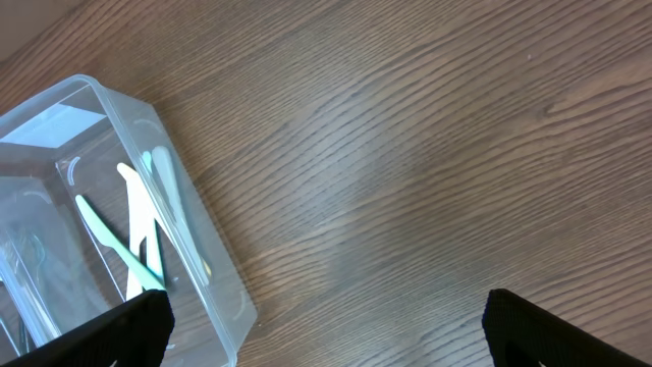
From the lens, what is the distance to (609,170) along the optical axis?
329 mm

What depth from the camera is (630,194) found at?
1.074 feet

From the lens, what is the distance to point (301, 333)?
39.3 cm

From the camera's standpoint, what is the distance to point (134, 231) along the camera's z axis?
0.410 meters

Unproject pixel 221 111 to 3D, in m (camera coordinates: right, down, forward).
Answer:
(-0.120, -0.083, 0.389)

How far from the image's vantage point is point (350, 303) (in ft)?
1.250

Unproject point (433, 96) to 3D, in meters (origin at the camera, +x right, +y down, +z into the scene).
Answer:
(0.117, -0.091, 0.351)

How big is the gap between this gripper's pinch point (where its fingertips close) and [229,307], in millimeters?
277

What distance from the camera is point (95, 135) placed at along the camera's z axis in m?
0.408

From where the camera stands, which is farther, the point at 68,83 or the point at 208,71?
the point at 208,71

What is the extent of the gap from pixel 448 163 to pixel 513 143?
0.223ft

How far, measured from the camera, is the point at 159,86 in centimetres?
39.9

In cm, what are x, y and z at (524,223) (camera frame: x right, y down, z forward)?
(21.2, 4.4, 34.5)

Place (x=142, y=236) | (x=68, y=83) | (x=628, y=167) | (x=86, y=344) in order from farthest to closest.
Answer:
(x=142, y=236) > (x=628, y=167) > (x=68, y=83) > (x=86, y=344)

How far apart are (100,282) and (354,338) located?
13.19 inches

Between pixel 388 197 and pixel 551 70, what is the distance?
20.7 centimetres

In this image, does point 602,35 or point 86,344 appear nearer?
point 86,344

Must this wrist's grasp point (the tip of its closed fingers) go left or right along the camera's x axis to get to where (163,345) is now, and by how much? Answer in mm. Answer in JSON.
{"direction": "left", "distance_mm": 45}

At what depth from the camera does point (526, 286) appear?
34.9 cm

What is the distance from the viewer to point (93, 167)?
419 mm

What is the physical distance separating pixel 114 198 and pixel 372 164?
32.6cm

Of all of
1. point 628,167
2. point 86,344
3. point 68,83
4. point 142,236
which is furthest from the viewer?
point 142,236

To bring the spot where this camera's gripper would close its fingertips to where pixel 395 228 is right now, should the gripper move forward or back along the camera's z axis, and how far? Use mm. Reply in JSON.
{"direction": "forward", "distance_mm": 272}

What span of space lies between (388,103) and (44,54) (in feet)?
1.445

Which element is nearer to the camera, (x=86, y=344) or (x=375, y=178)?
(x=86, y=344)

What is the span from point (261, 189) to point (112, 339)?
320 millimetres

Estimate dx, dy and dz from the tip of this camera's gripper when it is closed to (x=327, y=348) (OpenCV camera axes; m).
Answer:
(0.006, 0.161, 0.295)
